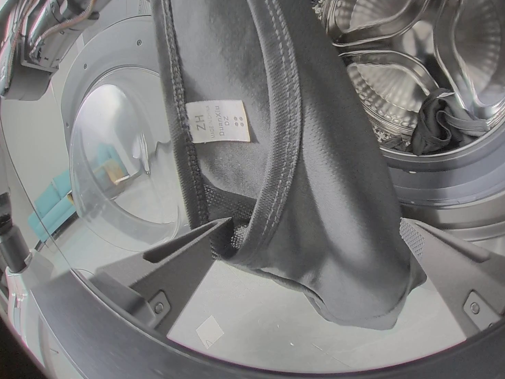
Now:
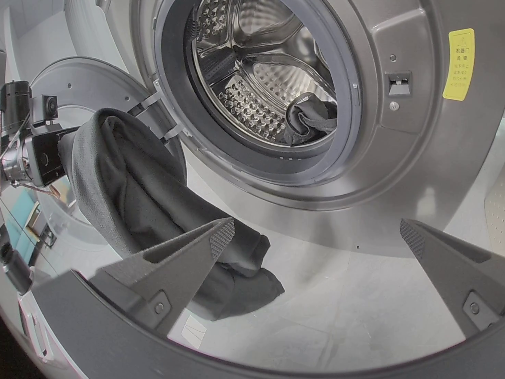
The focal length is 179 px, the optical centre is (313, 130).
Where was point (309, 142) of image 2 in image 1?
[445, 150]
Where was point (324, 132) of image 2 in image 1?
[471, 136]
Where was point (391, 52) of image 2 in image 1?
moved
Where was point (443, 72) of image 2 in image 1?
moved
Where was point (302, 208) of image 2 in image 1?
hidden
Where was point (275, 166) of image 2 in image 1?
[402, 179]
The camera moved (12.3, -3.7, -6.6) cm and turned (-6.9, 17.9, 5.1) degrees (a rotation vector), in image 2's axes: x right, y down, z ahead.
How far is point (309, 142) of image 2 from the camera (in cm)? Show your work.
Same point in image 1: (445, 150)
Lens distortion: too large to triangulate
Estimated depth ≈ 33.8 cm
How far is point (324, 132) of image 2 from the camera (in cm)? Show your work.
Same point in image 1: (471, 136)
Lens distortion: too large to triangulate
Estimated depth ≈ 32.5 cm
